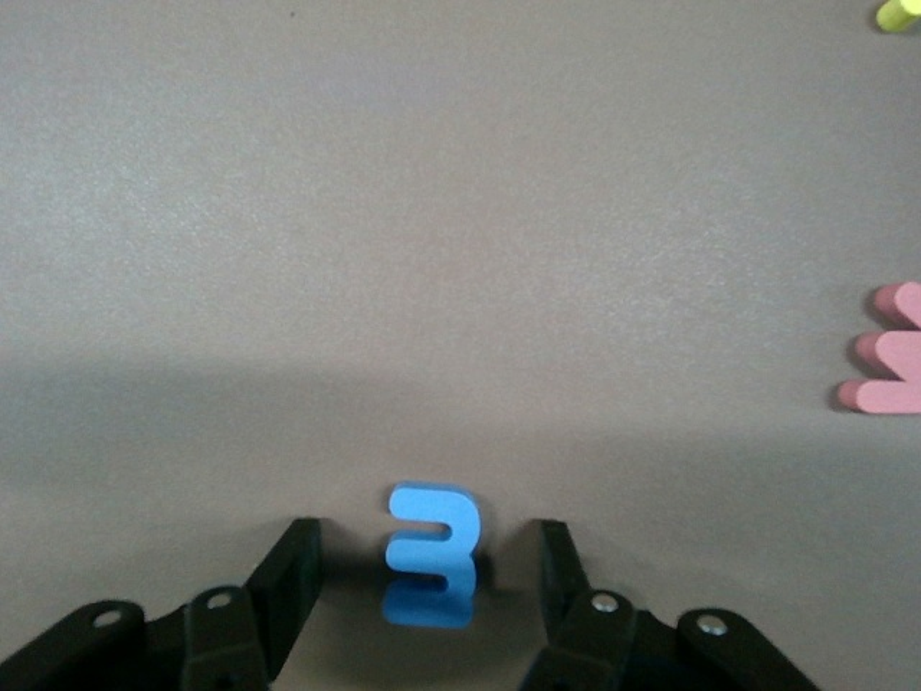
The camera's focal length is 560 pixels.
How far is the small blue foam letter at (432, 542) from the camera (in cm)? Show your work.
Actual size: about 3.7 cm
Endpoints: (426, 625), (437, 484)
Size in pixels = sqrt((437 - 426)^2 + (625 - 484)^2) = 141 px
Distance = focal length * actual size / size in pixels = 560 * 3.7 / 141 = 14.7 cm
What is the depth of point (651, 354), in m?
0.15
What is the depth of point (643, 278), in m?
0.15
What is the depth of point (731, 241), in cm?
15.0
